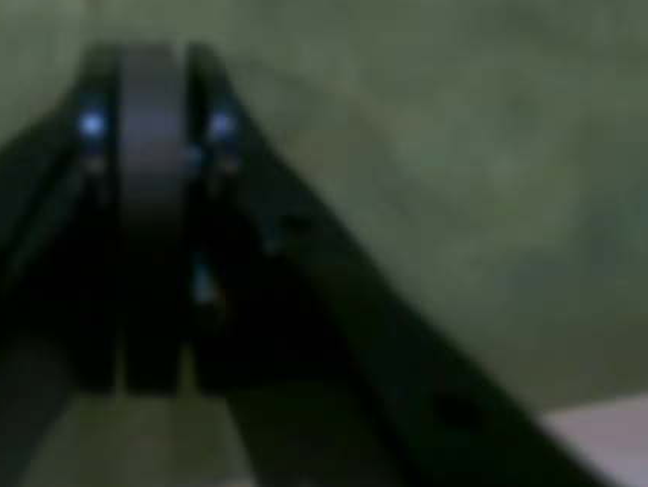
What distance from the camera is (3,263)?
78 mm

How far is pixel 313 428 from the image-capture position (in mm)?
81

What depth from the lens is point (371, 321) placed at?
0.076 metres

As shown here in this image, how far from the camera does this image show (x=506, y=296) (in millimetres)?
130

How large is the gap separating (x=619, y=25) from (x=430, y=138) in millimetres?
30

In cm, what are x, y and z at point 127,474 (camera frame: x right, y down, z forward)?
(-3.3, 3.8, 13.8)

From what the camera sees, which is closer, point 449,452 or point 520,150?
point 449,452

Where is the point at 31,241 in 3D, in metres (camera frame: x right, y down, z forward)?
(-0.030, 0.000, 0.082)

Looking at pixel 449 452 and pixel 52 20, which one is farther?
pixel 52 20

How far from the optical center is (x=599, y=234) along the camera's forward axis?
0.128 meters

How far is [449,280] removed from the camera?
0.129 metres

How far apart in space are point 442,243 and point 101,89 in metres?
0.055

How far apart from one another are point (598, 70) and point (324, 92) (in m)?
0.038

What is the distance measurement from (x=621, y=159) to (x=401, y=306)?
61 millimetres

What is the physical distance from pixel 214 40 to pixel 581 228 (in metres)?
0.059

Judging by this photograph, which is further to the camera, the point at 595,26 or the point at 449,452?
the point at 595,26

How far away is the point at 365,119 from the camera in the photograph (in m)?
0.125

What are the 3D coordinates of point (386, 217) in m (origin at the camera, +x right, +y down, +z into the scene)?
(0.008, -0.004, 0.127)

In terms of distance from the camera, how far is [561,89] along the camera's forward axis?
125mm

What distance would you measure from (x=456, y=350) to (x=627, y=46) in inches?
2.70

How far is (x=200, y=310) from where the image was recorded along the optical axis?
4.05 inches
